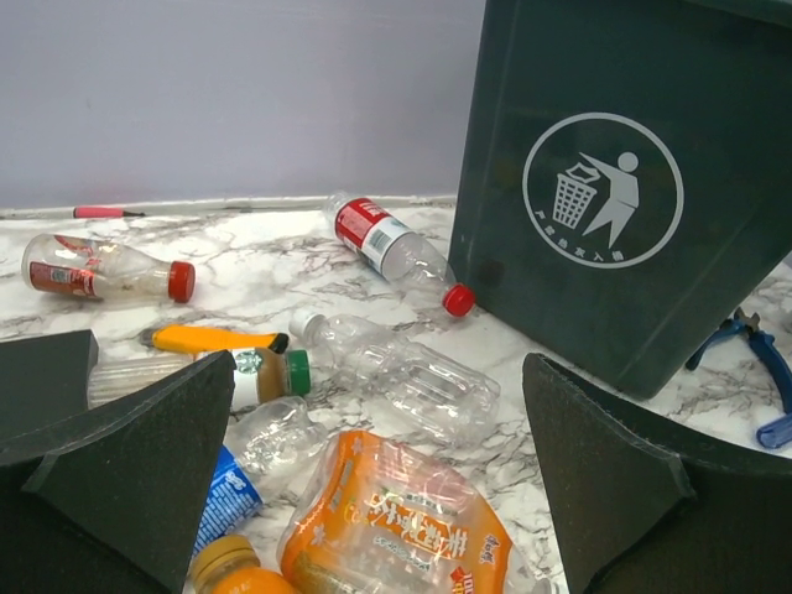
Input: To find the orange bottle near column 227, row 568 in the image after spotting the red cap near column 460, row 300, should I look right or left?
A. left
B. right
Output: A. left
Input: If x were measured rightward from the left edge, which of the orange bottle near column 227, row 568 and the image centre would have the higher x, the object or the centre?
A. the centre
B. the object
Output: A. the centre
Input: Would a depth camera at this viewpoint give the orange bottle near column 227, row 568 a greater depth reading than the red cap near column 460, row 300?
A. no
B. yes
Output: A. no
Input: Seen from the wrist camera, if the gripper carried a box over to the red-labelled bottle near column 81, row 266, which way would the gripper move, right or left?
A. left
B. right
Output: A. left
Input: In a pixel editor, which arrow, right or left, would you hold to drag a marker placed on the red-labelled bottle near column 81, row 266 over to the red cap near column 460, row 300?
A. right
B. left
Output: A. right
